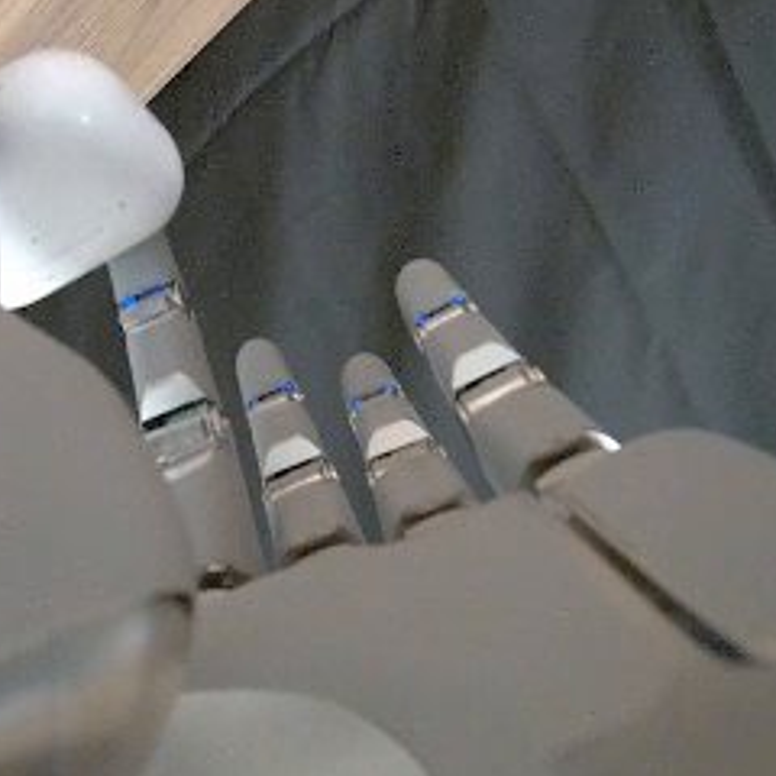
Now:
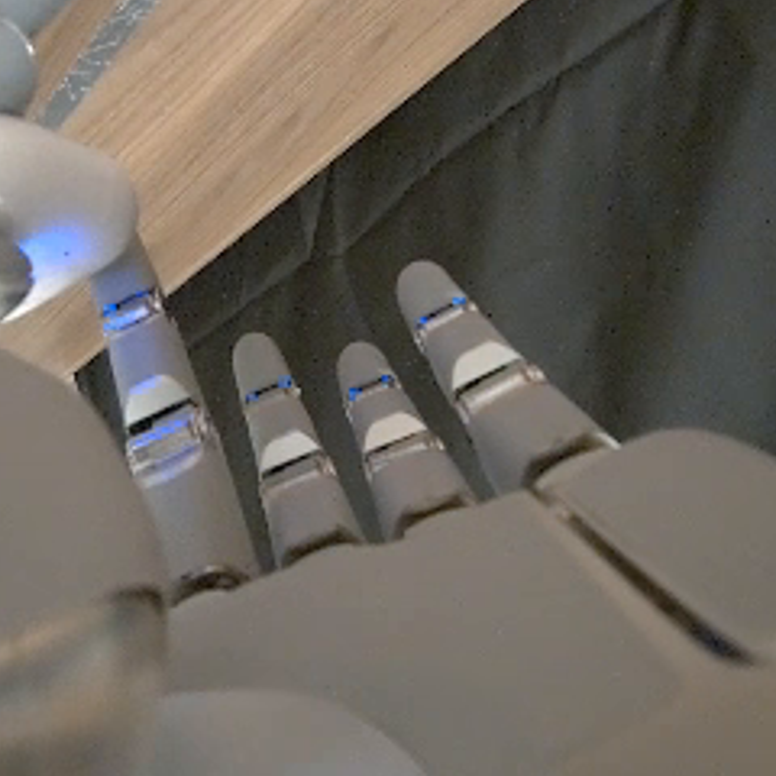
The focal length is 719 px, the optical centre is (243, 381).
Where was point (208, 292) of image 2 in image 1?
hidden
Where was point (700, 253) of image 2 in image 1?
[456, 189]
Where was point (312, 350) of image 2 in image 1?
hidden
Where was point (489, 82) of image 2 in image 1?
[273, 31]
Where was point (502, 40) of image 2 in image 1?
out of view
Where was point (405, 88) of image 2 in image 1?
[196, 39]
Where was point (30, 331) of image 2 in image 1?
out of view
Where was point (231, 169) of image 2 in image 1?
hidden
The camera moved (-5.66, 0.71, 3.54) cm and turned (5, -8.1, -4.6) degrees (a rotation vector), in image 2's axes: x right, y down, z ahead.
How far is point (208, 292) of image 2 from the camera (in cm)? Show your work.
Match in image 1: hidden, so can't triangulate
Depth ≈ 68.3 cm
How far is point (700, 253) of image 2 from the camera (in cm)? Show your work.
Match in image 1: (456, 189)
Lens distortion: small, but non-square pixels can throw off triangulation
Depth ≈ 43.7 cm
